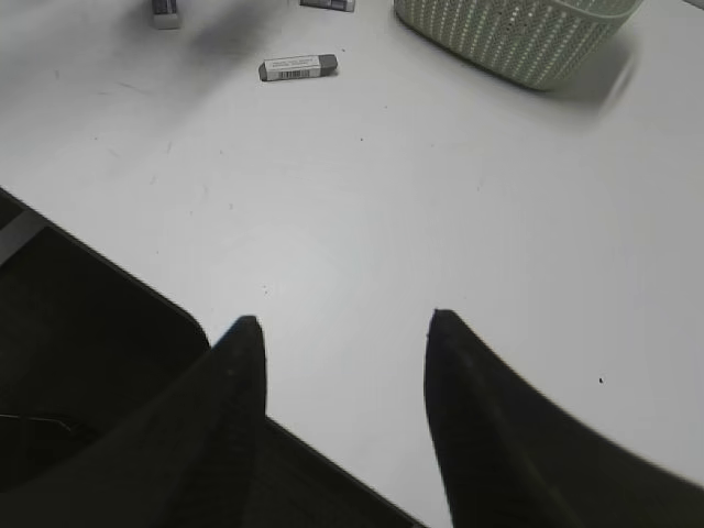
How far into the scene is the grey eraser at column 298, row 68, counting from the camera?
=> 0.439 meters.
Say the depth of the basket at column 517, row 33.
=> 0.423 meters.
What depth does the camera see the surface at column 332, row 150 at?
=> 0.413 meters.
